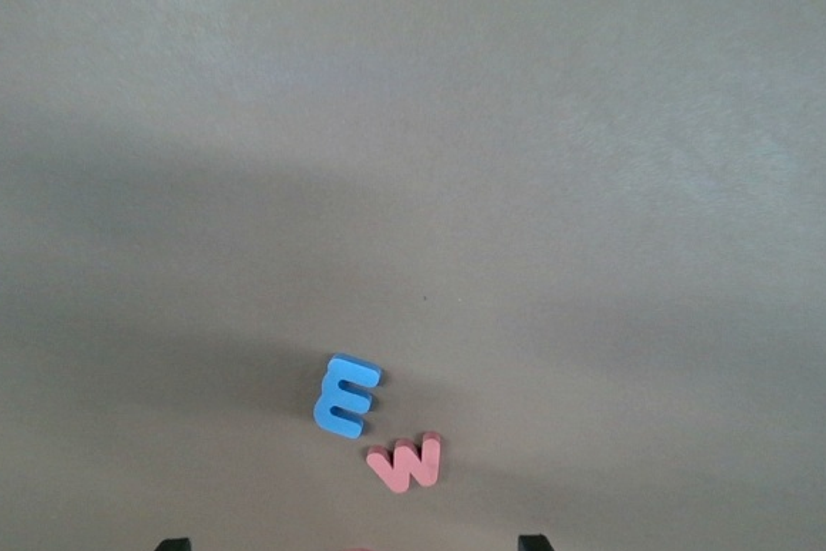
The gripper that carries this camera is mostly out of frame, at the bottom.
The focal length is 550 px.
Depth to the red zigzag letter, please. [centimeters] 26.4
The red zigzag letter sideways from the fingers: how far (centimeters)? 1.3 to the right
